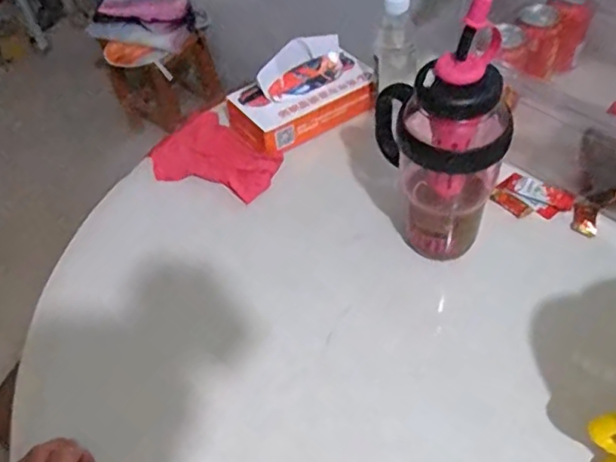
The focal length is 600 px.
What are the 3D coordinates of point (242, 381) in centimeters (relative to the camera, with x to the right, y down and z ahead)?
(-6.9, 15.9, 63.3)

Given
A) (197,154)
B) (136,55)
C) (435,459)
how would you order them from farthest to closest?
(136,55) → (197,154) → (435,459)

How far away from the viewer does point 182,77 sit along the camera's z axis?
192.7cm

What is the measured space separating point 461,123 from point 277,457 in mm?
368

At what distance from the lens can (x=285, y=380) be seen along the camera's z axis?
0.629 meters

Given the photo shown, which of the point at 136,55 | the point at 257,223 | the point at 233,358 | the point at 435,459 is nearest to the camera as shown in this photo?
the point at 435,459

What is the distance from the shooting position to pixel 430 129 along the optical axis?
0.574 metres

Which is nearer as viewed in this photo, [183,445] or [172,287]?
[183,445]

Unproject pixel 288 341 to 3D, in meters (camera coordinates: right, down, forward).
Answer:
(-0.021, 0.120, 0.652)

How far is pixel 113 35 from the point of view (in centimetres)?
178.4

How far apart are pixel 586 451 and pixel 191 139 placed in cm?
61.1

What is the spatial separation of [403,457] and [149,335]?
305mm

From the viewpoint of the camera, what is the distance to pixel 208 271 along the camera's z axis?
2.353ft

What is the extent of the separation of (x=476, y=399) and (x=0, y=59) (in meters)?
2.520

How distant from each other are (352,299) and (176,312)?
20.3 cm

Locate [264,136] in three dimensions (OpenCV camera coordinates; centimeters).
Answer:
(-5.8, -12.6, 79.7)

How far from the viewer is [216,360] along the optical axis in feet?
2.149

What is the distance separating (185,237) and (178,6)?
1.151 meters

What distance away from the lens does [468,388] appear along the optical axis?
1.992 feet

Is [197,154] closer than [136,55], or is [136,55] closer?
[197,154]

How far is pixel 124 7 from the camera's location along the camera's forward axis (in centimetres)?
175.4

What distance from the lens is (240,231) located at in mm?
749

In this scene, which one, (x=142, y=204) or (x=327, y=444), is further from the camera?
(x=142, y=204)
